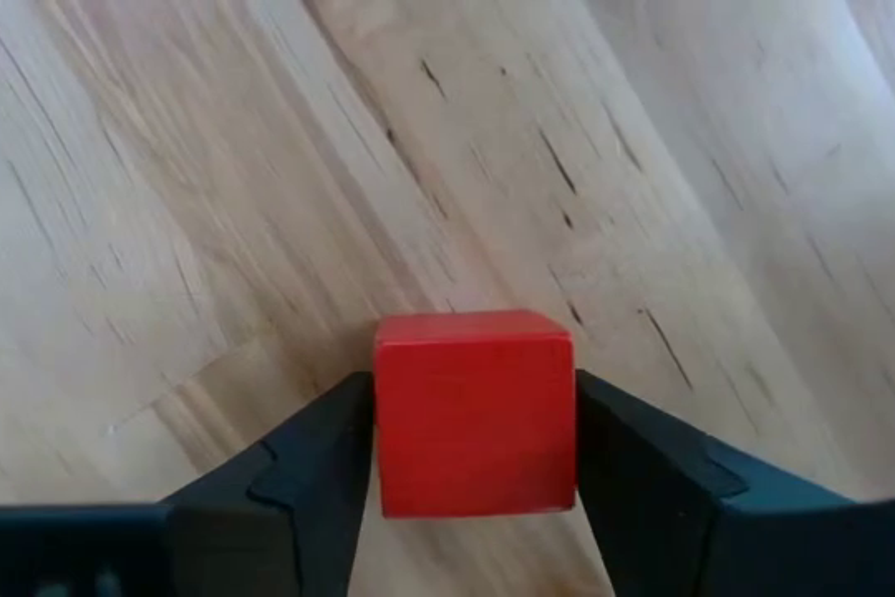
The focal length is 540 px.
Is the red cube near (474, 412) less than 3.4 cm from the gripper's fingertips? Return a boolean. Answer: True
